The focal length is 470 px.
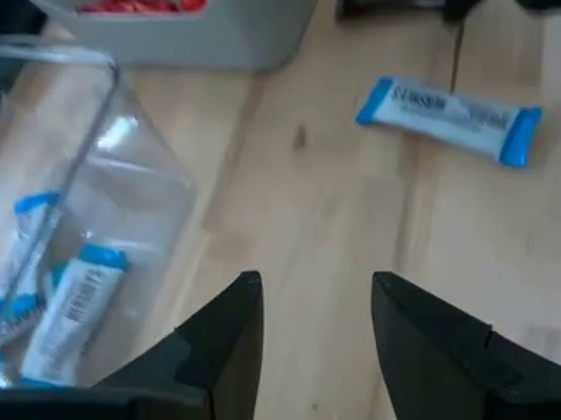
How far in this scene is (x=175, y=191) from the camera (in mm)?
301

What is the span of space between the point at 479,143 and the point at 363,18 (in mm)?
126

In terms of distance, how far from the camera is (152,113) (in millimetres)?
337

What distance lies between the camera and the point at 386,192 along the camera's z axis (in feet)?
0.843

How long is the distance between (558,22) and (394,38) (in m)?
0.092

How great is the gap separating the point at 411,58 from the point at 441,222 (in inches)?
4.34

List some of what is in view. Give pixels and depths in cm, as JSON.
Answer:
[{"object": "blue-and-white bar", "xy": [450, 119], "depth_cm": 25.0}]

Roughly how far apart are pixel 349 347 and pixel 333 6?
22.9 centimetres

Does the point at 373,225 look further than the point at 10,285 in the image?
No

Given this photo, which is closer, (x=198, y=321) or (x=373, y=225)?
(x=198, y=321)

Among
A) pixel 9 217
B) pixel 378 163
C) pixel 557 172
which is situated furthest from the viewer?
pixel 9 217

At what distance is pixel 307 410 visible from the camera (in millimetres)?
225

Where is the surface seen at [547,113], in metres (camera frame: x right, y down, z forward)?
(0.141, -0.051, 0.247)

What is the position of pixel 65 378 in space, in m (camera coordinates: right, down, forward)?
(-0.117, 0.092, 0.252)

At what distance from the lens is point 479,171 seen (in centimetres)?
24.5

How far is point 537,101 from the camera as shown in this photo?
25.1 centimetres

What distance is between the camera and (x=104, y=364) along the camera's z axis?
0.265 m

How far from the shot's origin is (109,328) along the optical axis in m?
0.272
